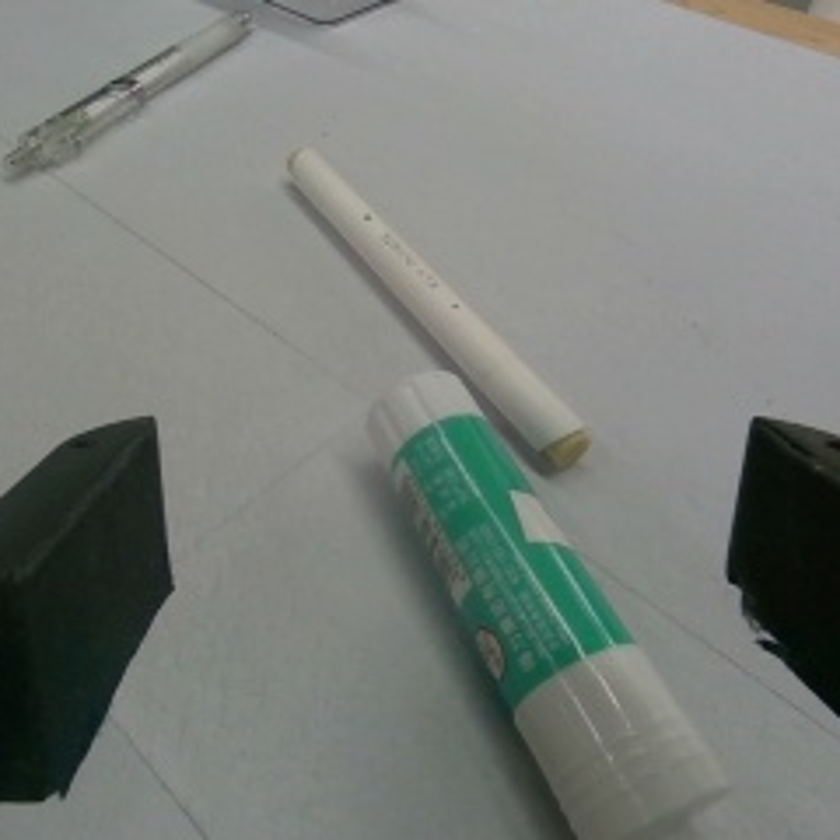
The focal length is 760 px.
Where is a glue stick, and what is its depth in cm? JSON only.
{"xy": [523, 586], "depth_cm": 13.8}
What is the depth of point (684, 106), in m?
0.307
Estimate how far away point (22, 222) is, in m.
0.248
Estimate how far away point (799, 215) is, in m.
0.258
